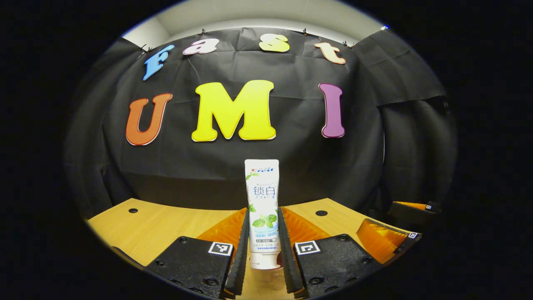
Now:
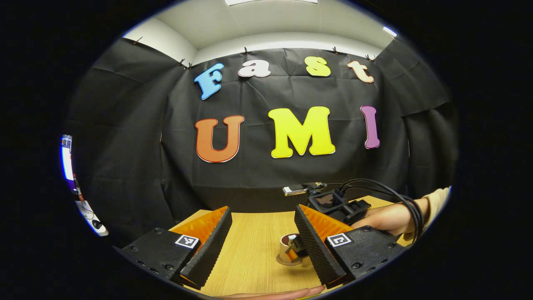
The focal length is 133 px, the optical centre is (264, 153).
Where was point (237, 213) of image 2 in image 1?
[161, 205]
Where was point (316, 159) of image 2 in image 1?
[248, 145]
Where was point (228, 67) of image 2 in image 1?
[179, 47]
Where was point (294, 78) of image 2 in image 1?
[241, 52]
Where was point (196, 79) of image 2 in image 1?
[147, 61]
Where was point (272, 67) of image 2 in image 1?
[221, 44]
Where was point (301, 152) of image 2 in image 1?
[228, 135]
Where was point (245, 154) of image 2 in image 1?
[166, 136]
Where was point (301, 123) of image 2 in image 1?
[232, 99]
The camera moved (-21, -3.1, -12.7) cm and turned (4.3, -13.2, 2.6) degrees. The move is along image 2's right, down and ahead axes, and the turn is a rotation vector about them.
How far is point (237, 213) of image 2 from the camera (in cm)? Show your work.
In image 1: (161, 205)
Lens distortion: too large to triangulate
Depth ≈ 61.3 cm
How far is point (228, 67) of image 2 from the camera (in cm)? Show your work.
In image 1: (179, 47)
Lens distortion: too large to triangulate
Depth ≈ 70.7 cm
